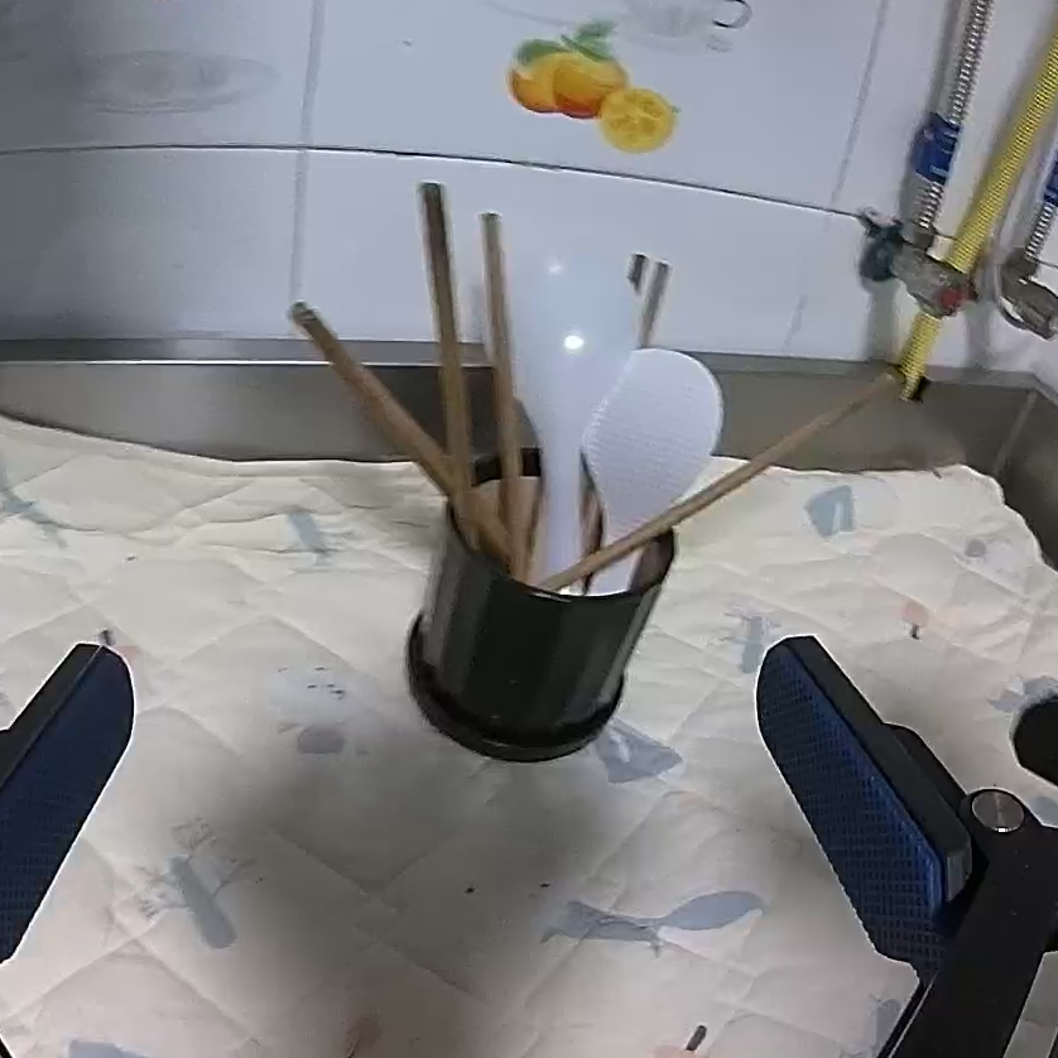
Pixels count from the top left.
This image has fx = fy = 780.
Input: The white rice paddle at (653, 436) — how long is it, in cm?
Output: about 8.6 cm
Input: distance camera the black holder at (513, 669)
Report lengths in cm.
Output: about 31.5 cm
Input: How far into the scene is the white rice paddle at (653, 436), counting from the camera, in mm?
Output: about 334 mm
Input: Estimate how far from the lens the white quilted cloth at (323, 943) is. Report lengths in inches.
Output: about 10.0 in
